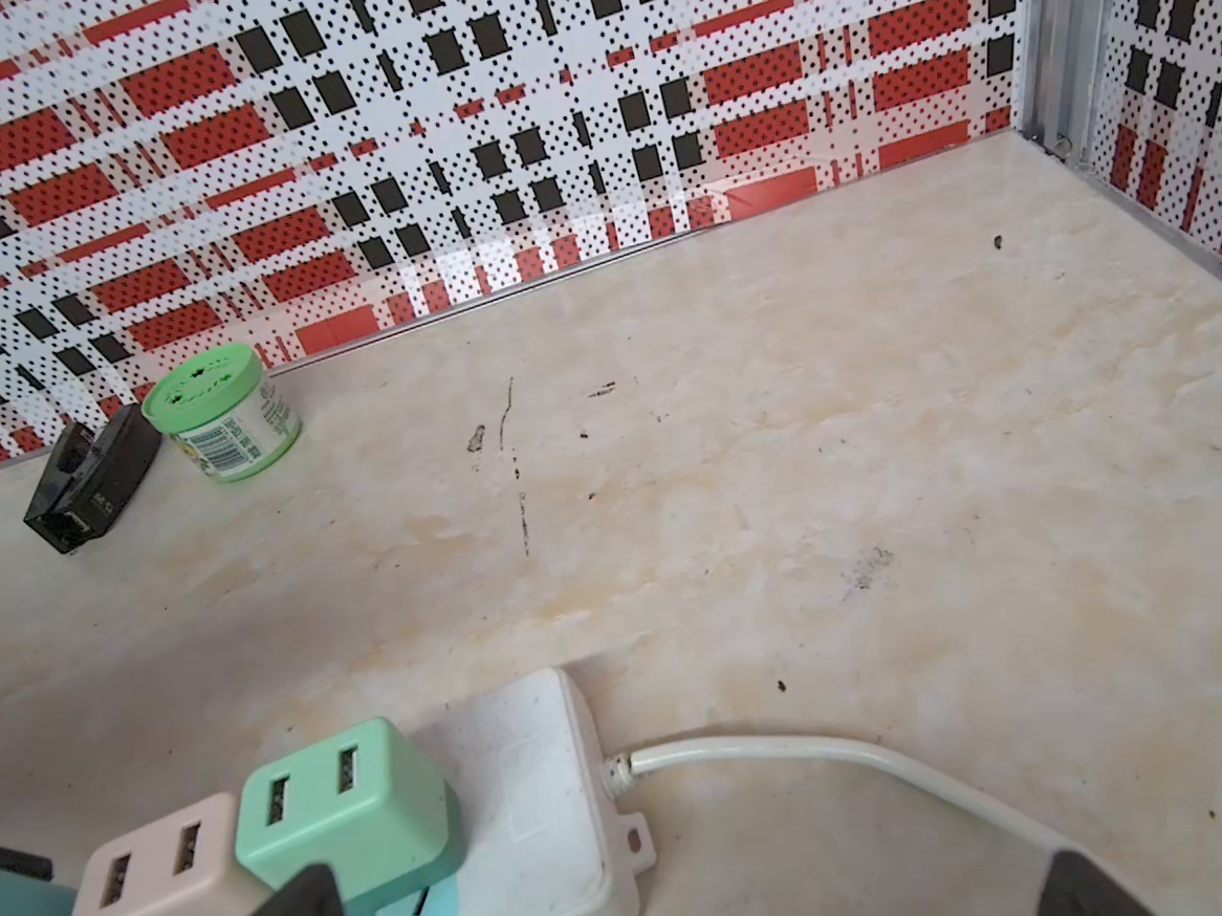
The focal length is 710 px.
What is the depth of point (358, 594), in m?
0.338
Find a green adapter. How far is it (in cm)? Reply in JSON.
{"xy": [351, 804], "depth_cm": 17.3}
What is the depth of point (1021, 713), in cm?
22.2
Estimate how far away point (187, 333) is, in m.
0.559
